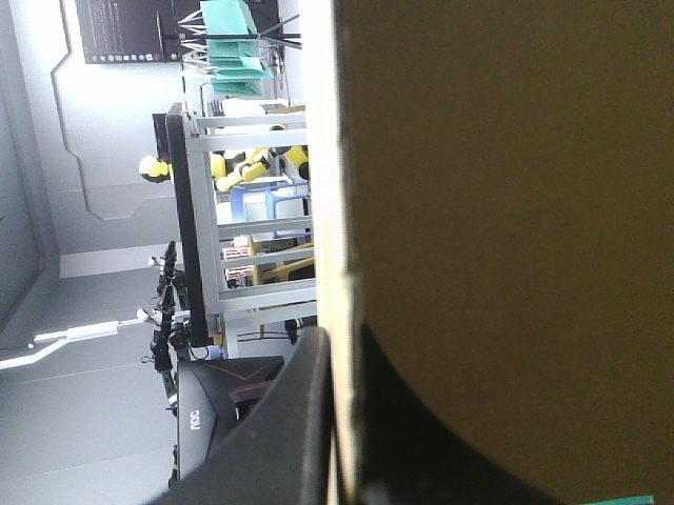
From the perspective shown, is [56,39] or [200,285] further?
[56,39]

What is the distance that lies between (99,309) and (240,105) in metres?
2.623

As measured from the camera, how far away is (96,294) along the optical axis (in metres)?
5.210

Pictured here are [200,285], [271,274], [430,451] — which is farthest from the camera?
[271,274]

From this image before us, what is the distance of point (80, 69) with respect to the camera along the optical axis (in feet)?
15.589

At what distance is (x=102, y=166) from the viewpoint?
5.164m

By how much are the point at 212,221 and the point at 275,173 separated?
2111 millimetres

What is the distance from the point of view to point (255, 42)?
3.055 meters

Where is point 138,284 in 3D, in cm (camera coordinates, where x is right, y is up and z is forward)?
(-197.6, -59.4, 533.0)

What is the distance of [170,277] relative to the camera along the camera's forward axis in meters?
2.369

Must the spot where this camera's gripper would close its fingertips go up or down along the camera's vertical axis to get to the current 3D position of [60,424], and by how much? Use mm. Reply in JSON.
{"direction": "down", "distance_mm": 1328}

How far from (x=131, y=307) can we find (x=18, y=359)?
102.49 inches

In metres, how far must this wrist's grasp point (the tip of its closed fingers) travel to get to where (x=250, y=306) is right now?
1.835

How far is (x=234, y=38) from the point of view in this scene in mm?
3004

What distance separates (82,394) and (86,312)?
1.167 metres

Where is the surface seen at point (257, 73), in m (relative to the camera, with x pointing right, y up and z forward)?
(-0.447, 0.916, 3.112)

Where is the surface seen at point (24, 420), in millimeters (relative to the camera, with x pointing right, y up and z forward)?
(-2143, -1354, 3663)

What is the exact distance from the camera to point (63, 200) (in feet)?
17.408

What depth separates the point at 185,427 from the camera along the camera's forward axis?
1.564 metres

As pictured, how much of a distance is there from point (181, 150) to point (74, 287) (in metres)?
4.443

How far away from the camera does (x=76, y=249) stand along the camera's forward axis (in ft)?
18.217

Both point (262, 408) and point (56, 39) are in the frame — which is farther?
point (56, 39)

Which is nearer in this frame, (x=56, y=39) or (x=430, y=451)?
(x=430, y=451)

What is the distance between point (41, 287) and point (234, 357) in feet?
13.693

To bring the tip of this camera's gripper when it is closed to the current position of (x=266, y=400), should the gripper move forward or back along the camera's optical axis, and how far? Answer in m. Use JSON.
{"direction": "back", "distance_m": 0.035}

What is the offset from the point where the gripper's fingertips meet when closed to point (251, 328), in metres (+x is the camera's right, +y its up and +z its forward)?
(-0.344, -0.401, 2.074)

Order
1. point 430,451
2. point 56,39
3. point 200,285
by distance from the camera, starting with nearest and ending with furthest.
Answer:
point 430,451 < point 200,285 < point 56,39
